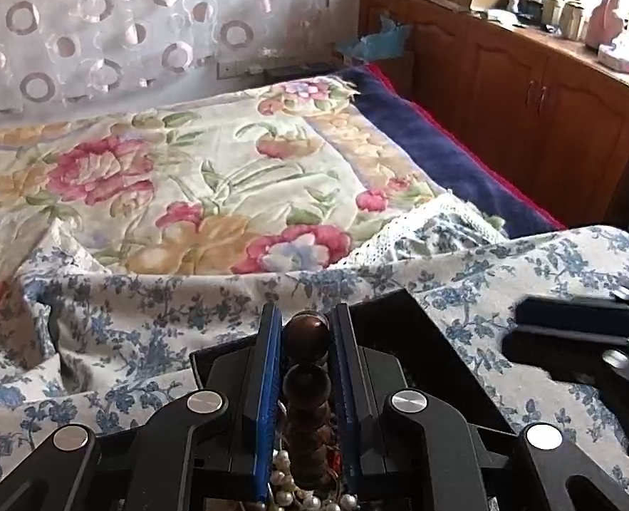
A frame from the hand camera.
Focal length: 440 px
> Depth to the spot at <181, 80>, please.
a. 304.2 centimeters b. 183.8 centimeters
b
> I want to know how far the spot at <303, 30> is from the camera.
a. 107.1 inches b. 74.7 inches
b
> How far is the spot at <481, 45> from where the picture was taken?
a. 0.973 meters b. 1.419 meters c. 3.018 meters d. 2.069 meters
b
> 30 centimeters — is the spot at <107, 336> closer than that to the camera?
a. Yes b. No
b
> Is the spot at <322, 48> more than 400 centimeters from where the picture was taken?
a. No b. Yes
a
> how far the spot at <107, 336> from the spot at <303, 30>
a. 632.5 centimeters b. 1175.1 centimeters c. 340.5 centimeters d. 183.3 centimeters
d
